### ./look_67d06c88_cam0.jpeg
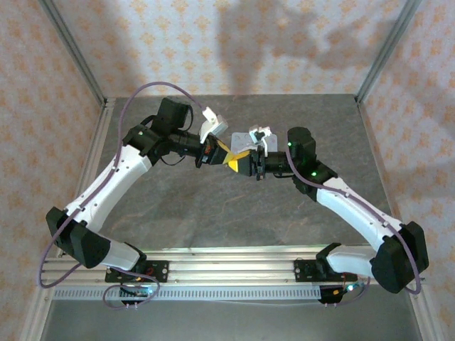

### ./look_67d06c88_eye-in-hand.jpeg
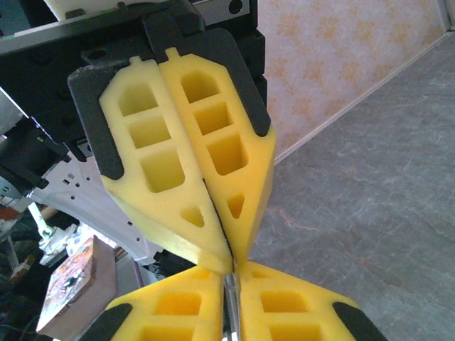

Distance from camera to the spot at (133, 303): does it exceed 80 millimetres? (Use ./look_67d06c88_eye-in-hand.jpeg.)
no
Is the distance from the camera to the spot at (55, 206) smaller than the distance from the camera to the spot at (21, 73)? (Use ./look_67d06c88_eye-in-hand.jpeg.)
no
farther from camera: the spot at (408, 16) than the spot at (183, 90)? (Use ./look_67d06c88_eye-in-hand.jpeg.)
yes
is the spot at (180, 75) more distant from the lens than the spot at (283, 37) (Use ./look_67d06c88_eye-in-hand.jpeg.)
no
